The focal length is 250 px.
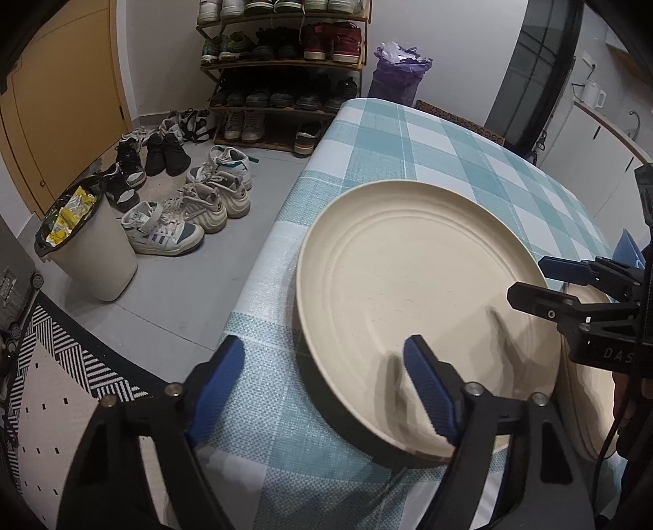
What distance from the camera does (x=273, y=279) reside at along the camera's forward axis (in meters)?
0.151

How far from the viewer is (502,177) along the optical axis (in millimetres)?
299

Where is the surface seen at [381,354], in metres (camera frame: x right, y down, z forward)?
(0.031, 0.045, 0.127)

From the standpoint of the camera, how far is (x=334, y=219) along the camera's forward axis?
0.517 feet

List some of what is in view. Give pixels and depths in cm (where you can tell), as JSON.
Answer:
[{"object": "white bin", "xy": [94, 253]}, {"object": "large cream plate", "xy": [420, 298], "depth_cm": 15.2}, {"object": "shoe rack", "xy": [285, 73], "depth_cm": 83.9}]

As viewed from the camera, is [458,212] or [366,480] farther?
[458,212]

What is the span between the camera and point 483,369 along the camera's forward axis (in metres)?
0.128

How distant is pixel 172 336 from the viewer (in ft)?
1.774

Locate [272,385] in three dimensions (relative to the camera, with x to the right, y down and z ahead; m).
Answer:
(-0.027, 0.058, 0.115)

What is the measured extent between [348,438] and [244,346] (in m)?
0.072

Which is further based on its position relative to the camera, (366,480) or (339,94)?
(339,94)

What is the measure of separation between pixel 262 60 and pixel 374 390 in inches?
41.56

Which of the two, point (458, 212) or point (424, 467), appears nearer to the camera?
point (424, 467)

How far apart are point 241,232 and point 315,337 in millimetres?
702

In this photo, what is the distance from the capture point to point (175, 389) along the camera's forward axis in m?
0.069

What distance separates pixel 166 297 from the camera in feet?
1.946

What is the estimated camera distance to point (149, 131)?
3.314 feet
